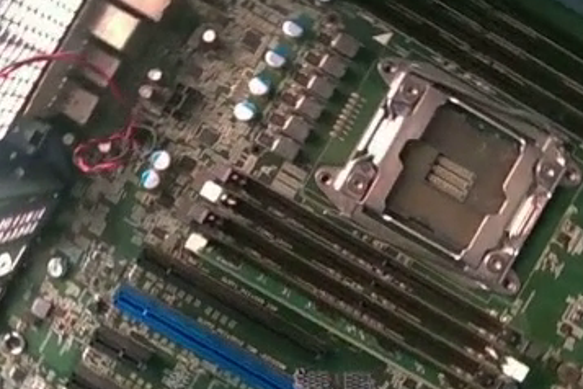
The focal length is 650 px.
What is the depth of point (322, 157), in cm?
28.4
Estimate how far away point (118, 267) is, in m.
0.282
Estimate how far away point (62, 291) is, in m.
0.283
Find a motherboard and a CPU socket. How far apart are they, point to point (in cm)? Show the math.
Motherboard: at (410, 180), depth ≈ 28.2 cm
CPU socket: at (449, 175), depth ≈ 28.3 cm
Gap across the image ≈ 1.8 cm
Depth gap = 28.3 − 28.2 = 0.1 cm
Distance = √(gap across the image² + depth gap²) = √(1.8² + 0.1²) = 1.8 cm
